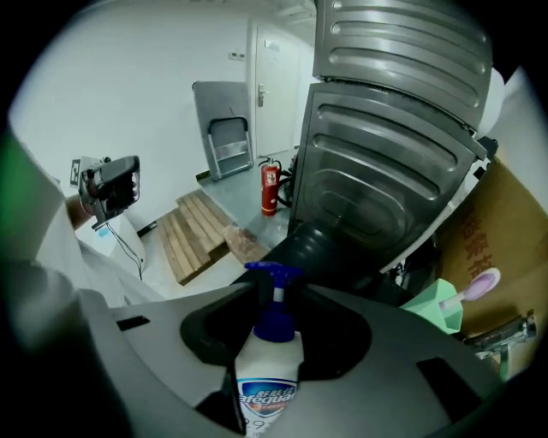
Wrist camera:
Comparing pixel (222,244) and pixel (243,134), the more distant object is pixel (243,134).
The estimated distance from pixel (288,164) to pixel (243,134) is 88cm.
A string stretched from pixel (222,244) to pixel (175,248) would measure 52cm.
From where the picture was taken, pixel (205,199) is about 144cm away.
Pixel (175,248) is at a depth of 108cm.
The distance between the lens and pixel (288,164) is 206cm.
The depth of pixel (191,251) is 107cm.
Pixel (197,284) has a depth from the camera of 97cm.
